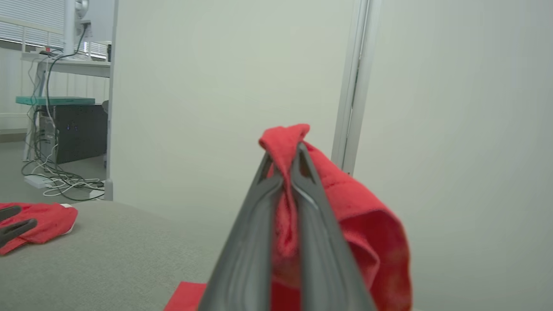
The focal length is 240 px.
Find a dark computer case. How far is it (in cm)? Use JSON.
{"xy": [80, 137], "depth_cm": 186.8}
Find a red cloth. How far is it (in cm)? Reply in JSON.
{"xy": [54, 216], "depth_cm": 43.6}
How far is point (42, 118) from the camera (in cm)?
171.1
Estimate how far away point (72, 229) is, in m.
0.463
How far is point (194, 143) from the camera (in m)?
0.862
